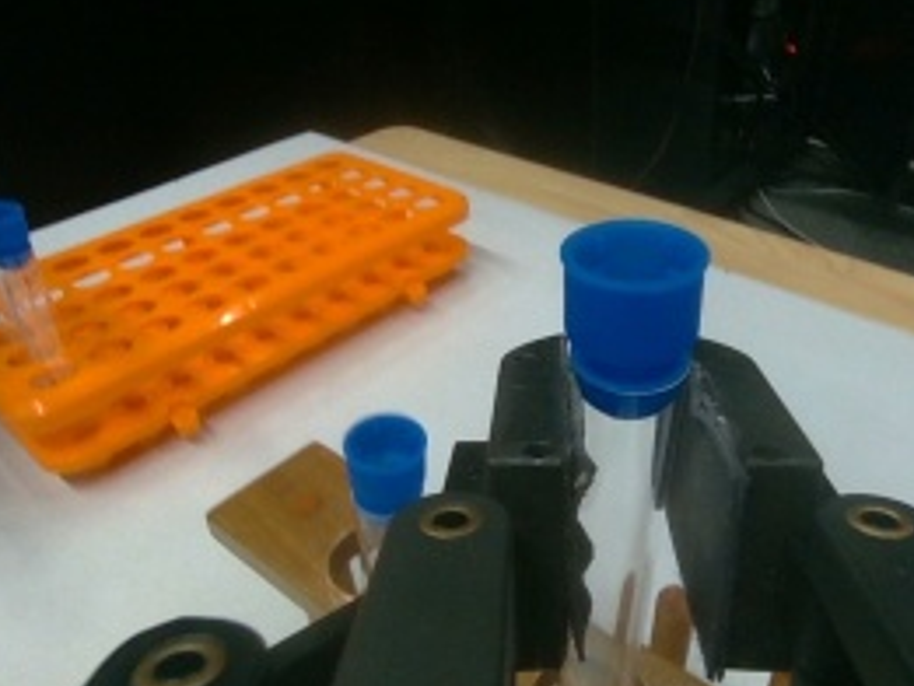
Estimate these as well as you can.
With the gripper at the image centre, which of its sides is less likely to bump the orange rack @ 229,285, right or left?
Right.

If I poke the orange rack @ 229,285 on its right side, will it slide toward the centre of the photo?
No.

